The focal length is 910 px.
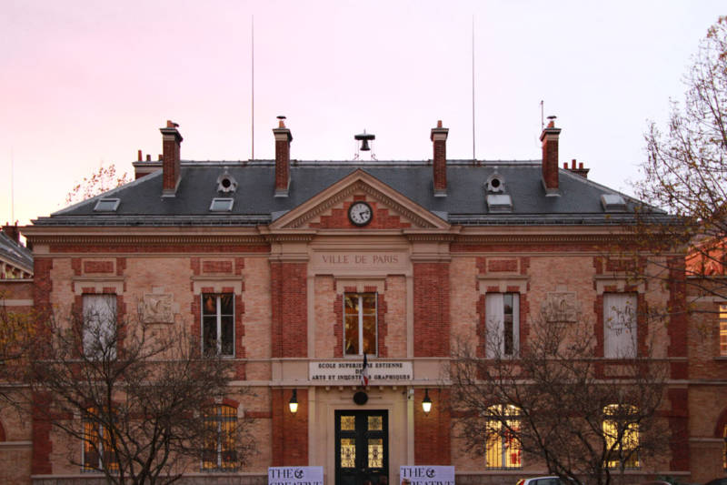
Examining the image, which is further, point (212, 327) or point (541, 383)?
point (212, 327)

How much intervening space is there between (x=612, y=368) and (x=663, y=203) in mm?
9687

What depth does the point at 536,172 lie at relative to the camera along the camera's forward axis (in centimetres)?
3381

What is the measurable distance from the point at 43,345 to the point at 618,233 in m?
18.4

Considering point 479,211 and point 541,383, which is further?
point 479,211

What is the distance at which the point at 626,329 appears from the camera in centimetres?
3012

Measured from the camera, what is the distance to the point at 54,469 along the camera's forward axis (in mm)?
29453

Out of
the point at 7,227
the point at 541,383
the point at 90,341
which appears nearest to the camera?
the point at 541,383

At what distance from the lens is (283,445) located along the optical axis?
2939 cm

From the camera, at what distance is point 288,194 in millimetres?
32531

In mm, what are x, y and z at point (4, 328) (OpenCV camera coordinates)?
(-10113, 2429, 25500)

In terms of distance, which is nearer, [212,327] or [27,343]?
[27,343]

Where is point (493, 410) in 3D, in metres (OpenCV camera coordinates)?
(3.59, 4.63, 24.94)

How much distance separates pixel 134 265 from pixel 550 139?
49.8 ft

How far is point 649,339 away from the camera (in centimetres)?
2998

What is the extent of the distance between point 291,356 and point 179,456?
5.85m

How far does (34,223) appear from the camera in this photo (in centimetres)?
3017

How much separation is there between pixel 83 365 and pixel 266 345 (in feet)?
27.1

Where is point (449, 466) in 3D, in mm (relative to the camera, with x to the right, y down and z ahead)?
(2764, 7196, 29172)

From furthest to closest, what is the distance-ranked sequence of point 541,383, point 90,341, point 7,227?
point 7,227 → point 90,341 → point 541,383

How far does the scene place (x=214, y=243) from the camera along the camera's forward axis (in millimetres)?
30406

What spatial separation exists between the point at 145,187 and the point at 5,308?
21.0 ft

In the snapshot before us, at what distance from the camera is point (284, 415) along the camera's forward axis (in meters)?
29.4
